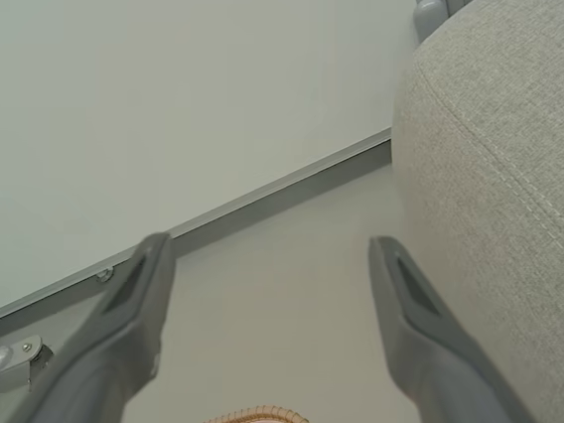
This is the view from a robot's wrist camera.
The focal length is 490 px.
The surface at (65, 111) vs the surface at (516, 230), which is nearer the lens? surface at (516, 230)
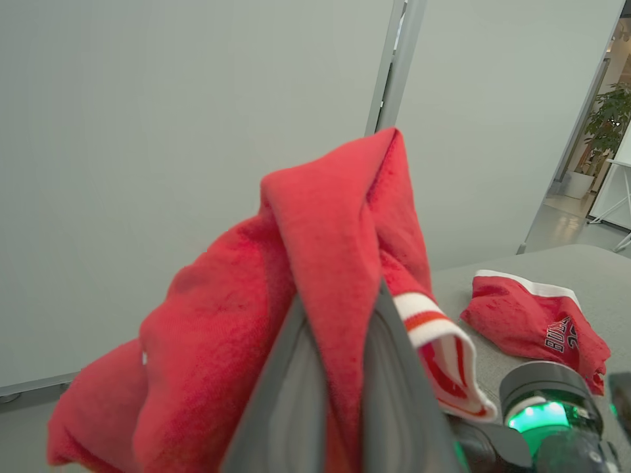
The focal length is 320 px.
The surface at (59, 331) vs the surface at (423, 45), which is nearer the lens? surface at (59, 331)
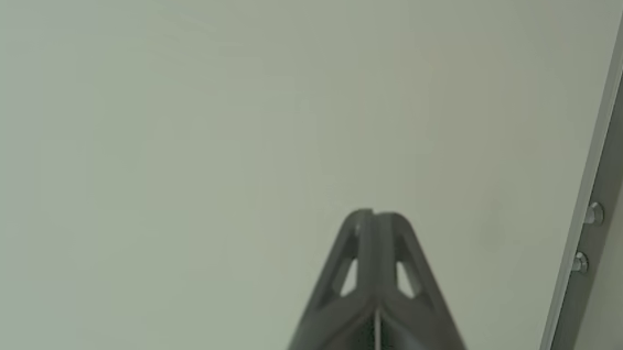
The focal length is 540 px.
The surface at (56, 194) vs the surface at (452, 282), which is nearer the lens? surface at (56, 194)
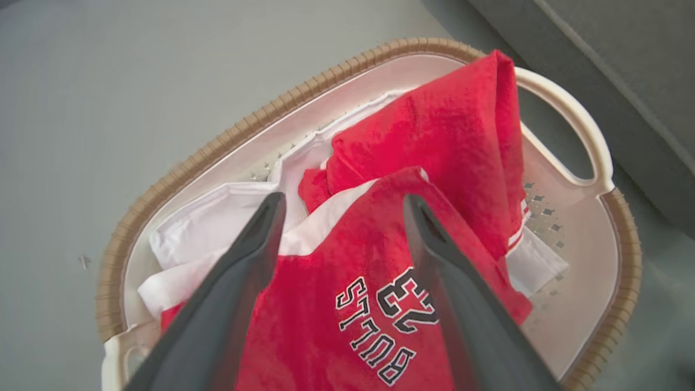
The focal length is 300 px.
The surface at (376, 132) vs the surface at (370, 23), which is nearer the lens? surface at (376, 132)
